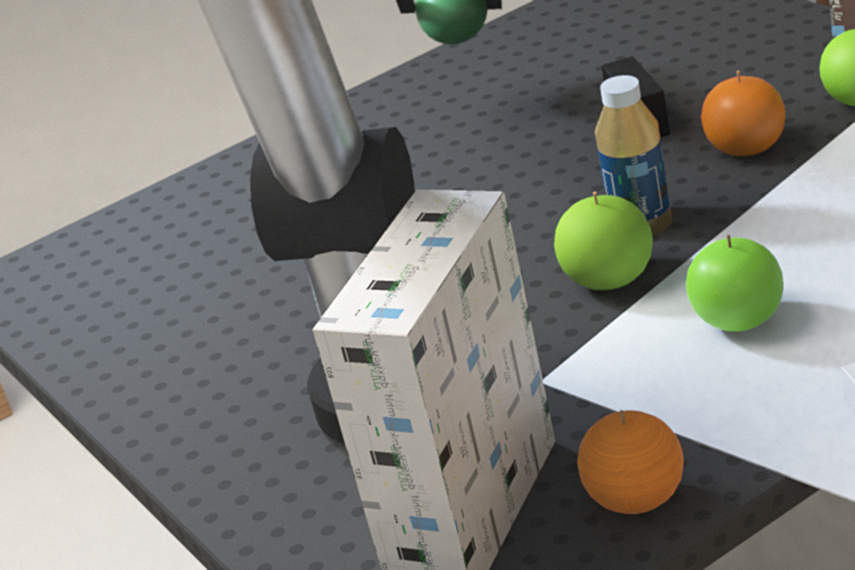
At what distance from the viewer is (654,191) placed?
4.545 feet

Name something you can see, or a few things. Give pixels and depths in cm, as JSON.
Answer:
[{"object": "box", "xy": [439, 383], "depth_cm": 102.0}]

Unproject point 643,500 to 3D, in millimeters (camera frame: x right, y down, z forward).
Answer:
(137, 136, 1091)

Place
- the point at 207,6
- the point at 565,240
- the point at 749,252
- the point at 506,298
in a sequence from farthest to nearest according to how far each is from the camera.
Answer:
the point at 565,240 → the point at 749,252 → the point at 506,298 → the point at 207,6

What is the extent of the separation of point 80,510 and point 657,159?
1186 millimetres

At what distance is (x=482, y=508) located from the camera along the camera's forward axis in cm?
108.8

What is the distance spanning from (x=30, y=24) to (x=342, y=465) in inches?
112.55

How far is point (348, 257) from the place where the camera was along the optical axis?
117.6 centimetres

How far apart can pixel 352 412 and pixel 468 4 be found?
619mm

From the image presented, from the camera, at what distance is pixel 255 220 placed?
1160 millimetres

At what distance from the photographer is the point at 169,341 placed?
1.417m

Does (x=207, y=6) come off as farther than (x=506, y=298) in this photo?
No

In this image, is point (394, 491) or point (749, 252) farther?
point (749, 252)

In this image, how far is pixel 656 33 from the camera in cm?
172.5

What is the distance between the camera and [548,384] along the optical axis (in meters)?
1.257

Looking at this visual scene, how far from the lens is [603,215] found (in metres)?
1.313

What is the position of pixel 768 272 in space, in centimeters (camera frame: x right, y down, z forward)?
(24.3, -0.9, 123.1)

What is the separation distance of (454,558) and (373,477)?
73 mm
